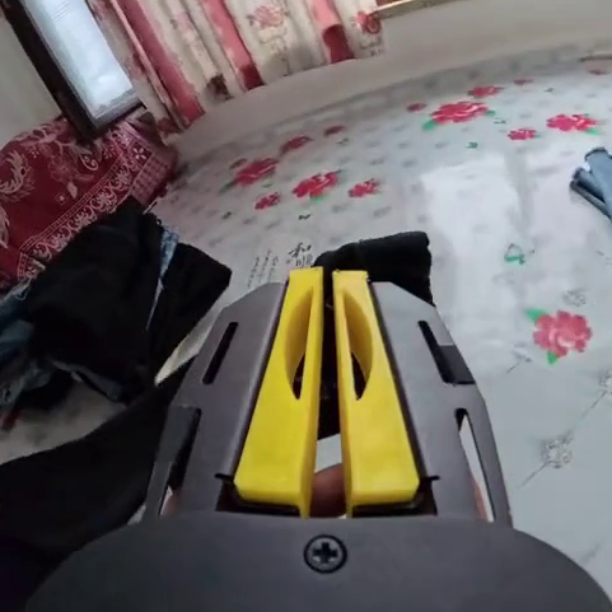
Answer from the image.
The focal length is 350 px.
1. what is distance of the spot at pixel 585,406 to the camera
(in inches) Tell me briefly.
Roughly 13.4 in.
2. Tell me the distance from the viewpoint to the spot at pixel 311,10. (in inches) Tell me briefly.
Estimated at 41.8 in.
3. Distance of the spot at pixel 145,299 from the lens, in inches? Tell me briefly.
Somewhere near 23.2 in.
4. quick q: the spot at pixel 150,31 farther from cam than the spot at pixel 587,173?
yes
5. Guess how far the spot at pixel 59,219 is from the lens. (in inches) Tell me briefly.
Around 45.3 in.
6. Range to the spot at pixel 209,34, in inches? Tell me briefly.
The camera is 45.9 in from the spot at pixel 209,34.
